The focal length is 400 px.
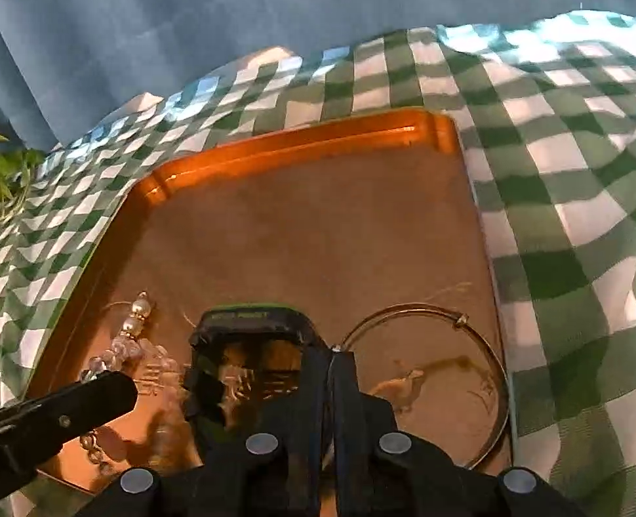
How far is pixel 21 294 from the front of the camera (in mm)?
291

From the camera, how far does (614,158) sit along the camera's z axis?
0.18 metres

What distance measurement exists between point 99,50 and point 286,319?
0.55 m

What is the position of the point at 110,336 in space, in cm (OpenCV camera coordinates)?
(-12.8, 4.8, 22.1)

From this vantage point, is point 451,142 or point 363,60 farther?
point 363,60

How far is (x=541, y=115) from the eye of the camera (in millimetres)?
229

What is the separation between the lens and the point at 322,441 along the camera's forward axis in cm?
8.4

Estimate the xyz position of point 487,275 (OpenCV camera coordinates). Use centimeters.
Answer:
(7.1, 0.7, 16.0)

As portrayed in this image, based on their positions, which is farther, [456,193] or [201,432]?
[456,193]

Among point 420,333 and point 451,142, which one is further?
point 451,142

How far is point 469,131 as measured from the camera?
0.24 m

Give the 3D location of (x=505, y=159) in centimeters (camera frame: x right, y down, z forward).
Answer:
(11.0, -5.9, 21.4)

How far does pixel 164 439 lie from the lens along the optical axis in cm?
15.8

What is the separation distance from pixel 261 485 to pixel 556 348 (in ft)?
0.38

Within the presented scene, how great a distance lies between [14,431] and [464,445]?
5.79 inches

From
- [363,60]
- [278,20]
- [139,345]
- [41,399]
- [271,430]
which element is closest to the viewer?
[271,430]

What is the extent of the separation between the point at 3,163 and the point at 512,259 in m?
0.70

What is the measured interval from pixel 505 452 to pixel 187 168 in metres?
0.30

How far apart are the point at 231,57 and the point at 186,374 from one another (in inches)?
17.61

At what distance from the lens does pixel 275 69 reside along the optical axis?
1.515 ft

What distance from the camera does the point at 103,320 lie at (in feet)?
0.77

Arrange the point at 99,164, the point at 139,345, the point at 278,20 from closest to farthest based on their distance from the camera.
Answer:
the point at 139,345 → the point at 278,20 → the point at 99,164

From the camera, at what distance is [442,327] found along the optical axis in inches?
6.15
